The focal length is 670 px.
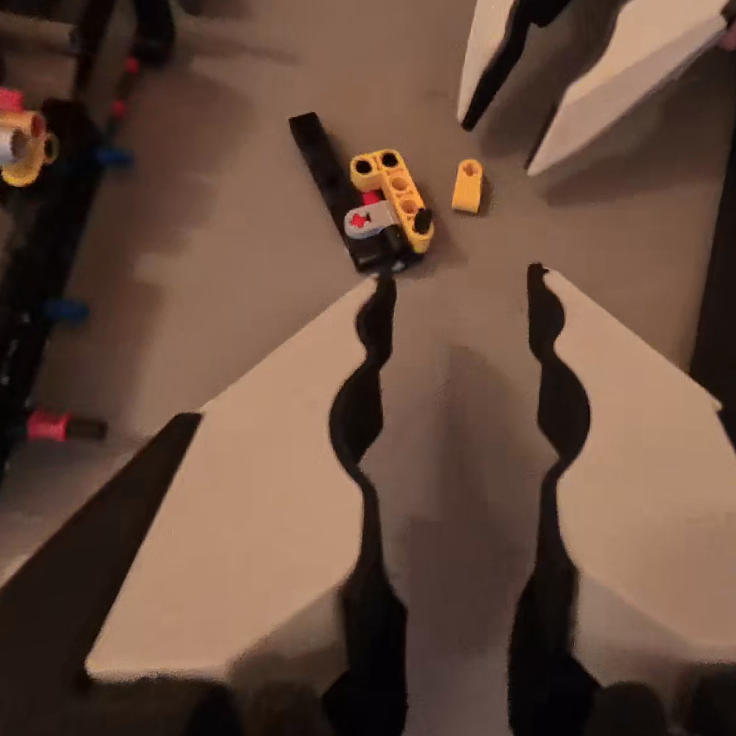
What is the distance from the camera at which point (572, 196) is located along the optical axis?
208mm

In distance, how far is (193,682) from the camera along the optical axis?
0.218ft

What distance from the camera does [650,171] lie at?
211 mm

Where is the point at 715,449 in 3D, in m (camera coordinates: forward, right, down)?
(0.082, 0.046, 0.010)

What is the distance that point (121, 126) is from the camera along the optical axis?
0.699 ft

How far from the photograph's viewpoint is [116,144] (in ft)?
0.692

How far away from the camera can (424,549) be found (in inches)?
6.87

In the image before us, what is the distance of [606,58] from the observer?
0.167 metres

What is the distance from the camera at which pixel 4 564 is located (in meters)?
0.174

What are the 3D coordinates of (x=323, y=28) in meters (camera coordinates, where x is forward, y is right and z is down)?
(0.227, -0.013, -0.116)

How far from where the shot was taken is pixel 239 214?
204mm

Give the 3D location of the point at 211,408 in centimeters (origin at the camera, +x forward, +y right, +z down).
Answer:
(9.9, -2.1, 0.5)
